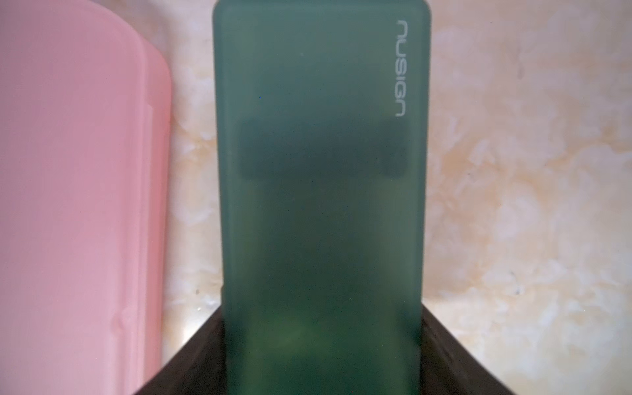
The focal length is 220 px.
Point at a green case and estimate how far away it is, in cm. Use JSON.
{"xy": [321, 67], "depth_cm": 7.5}
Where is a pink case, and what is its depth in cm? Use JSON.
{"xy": [86, 83], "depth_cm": 8.2}
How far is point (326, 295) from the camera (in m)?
0.080
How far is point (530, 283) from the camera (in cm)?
11.6
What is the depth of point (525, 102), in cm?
10.9
